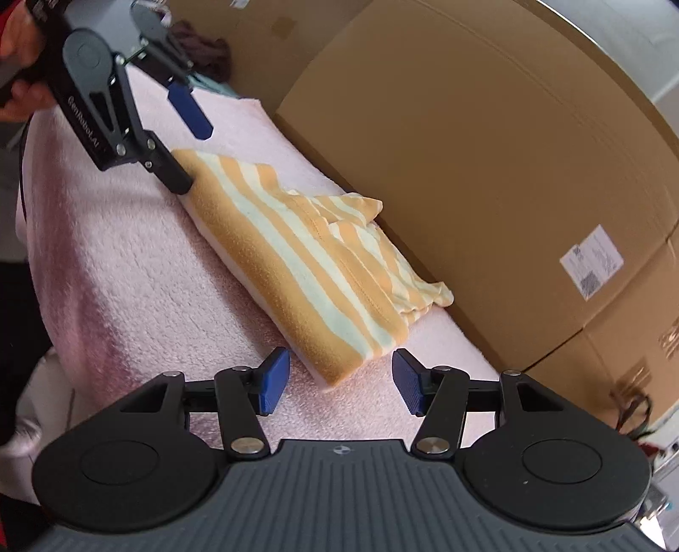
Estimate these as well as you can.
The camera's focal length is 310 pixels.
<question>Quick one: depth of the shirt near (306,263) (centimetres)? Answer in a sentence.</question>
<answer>That's 20.1 cm.</answer>
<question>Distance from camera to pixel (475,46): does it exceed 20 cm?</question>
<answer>yes</answer>
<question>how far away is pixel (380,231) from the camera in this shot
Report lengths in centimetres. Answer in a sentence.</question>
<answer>The camera is 46.8 cm from pixel (380,231).</answer>
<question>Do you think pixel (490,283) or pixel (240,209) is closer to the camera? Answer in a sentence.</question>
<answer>Pixel (240,209) is closest.</answer>
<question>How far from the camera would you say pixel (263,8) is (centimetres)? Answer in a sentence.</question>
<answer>It's roughly 56.2 cm from the lens.</answer>
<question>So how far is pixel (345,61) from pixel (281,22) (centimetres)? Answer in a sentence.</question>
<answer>It's about 25.4 cm.</answer>
